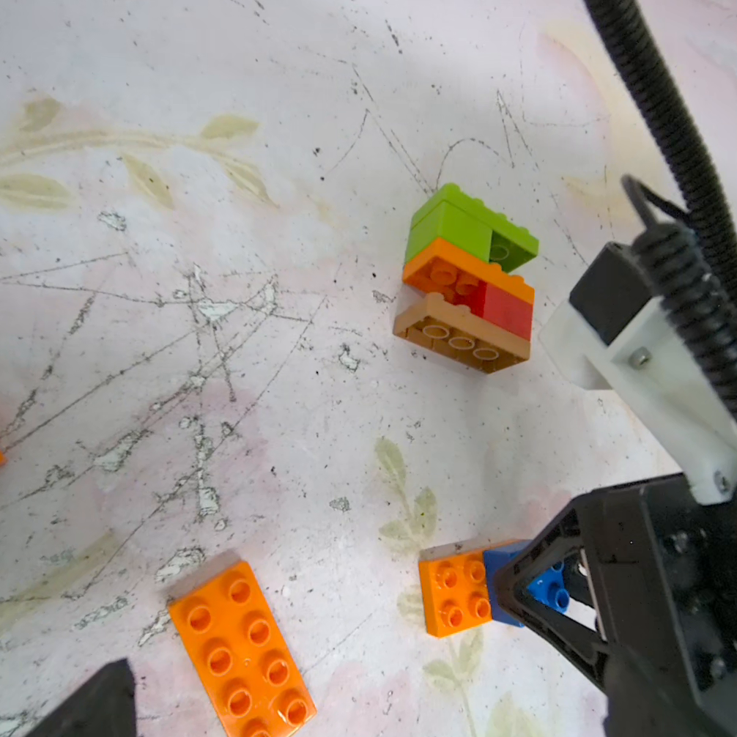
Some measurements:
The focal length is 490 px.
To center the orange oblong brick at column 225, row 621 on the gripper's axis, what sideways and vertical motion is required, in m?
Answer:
left: 0.056, then down: 0.061
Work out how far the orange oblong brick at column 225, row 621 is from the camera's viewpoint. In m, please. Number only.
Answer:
0.185
